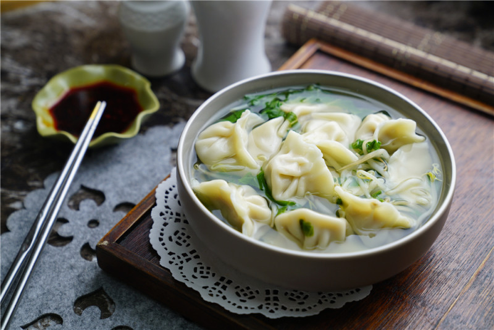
the bowl rim at (x=317, y=254) max extent (meters): 0.163
physical length of the wonton dumpling at (x=234, y=204) (meters): 0.052
the small ceramic sauce dish span (meters): 0.108
the white ceramic container at (x=295, y=260)_width (meters): 0.163
estimated depth of the white ceramic container at (x=295, y=260) (meters): 0.423
